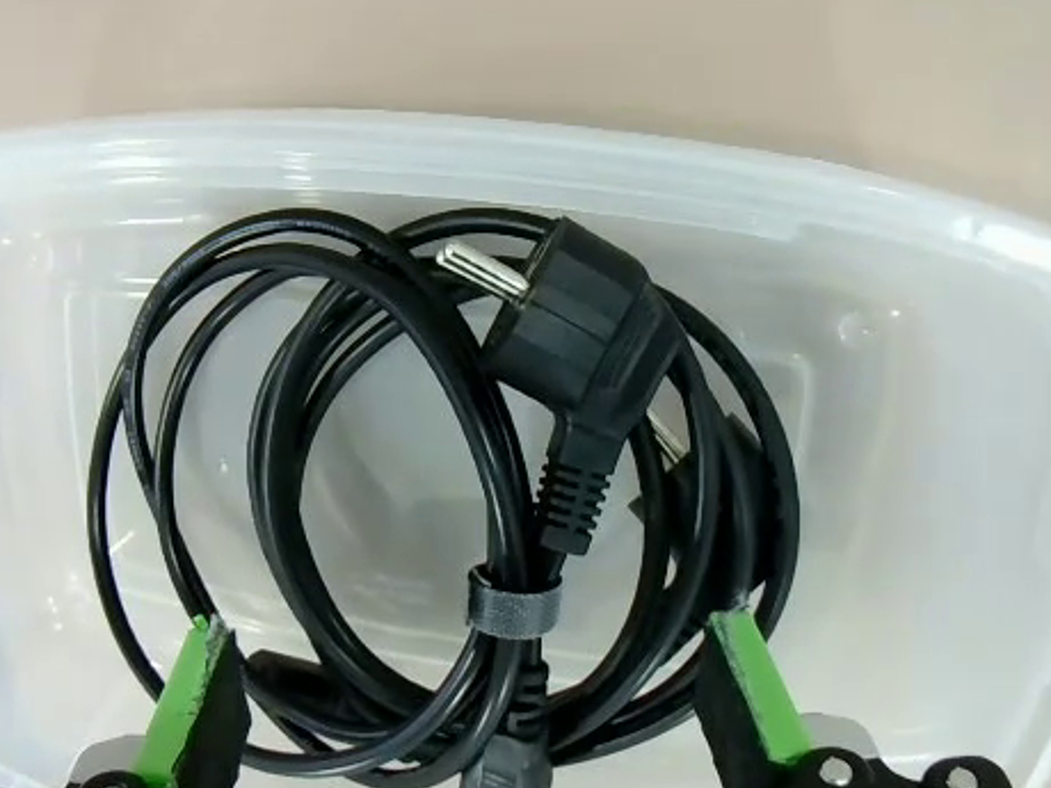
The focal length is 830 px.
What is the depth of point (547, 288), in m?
0.162
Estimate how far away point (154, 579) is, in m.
0.294
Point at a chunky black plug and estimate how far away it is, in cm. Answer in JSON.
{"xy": [583, 339], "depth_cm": 16.4}
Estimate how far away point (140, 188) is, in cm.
24.2
